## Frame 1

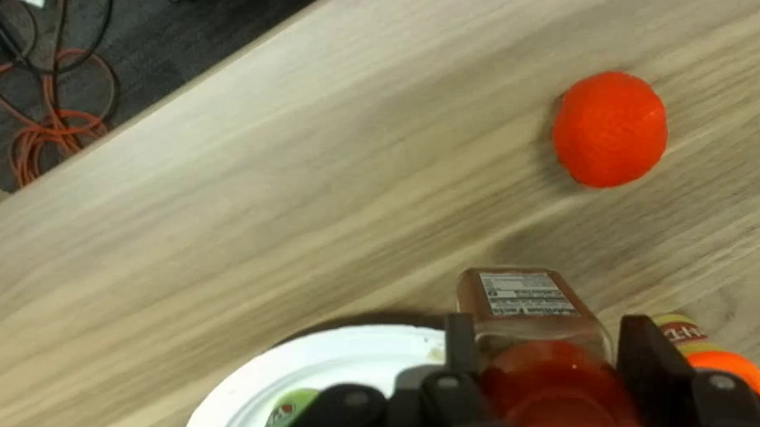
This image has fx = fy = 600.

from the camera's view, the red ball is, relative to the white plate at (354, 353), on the right.
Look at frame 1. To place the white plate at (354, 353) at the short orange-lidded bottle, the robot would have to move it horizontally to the right in the image.
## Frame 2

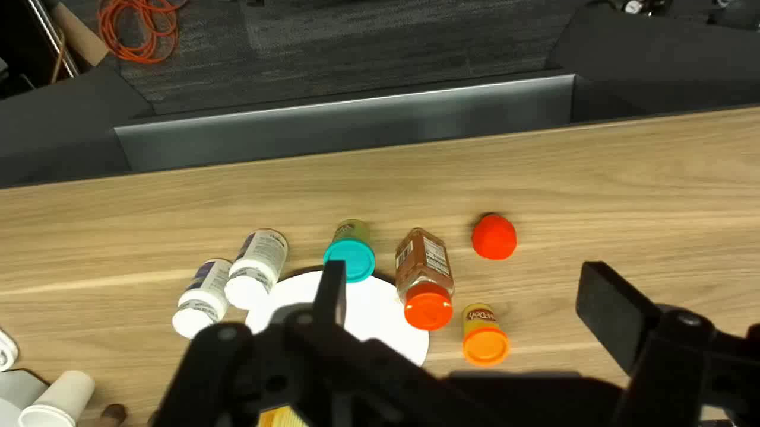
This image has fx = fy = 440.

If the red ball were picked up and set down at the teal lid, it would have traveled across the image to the left.
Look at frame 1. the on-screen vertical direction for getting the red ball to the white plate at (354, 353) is down
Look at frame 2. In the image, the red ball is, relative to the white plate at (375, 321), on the right.
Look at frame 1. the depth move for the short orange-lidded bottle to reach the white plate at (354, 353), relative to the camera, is farther
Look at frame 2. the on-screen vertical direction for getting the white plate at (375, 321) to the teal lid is up
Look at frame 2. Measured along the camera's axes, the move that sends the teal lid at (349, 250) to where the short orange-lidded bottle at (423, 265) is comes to 2.8 inches to the right, 0.5 inches down and 0.5 inches back.
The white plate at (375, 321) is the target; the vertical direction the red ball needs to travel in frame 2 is down.
